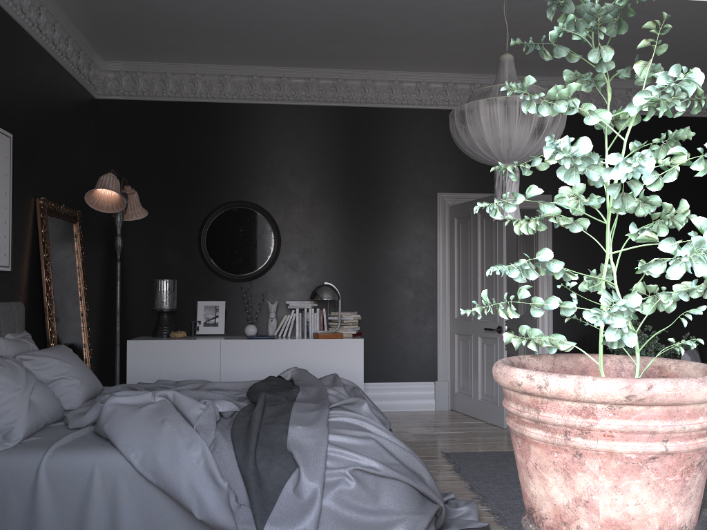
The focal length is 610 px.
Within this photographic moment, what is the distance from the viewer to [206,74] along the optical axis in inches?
271

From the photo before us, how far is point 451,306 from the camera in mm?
7136

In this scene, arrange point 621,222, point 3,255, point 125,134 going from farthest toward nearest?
point 621,222 > point 125,134 > point 3,255

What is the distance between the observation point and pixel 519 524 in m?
3.61

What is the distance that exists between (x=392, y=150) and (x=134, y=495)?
16.6 ft

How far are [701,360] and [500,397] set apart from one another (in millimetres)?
2060

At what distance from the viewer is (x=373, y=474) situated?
3.05 m

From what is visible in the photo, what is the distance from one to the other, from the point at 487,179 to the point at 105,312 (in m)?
4.62

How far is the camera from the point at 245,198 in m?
6.95

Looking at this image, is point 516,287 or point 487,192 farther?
point 516,287

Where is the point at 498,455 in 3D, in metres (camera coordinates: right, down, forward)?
(1.22, 1.49, 5.13)

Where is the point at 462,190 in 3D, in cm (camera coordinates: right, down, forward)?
(128, -102, 720)

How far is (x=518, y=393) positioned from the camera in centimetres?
99

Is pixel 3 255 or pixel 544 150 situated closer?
pixel 544 150

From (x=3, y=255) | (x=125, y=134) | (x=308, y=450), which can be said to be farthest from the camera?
(x=125, y=134)

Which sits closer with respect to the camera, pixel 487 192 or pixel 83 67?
pixel 83 67

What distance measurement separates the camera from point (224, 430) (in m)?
3.27

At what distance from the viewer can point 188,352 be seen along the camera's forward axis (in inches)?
245

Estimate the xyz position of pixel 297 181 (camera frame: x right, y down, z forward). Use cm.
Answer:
(-64, -110, 702)

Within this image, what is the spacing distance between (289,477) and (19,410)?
150 centimetres

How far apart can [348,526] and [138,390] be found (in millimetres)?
1854

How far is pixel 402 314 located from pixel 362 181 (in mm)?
1613

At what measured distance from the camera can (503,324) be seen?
20.2 ft
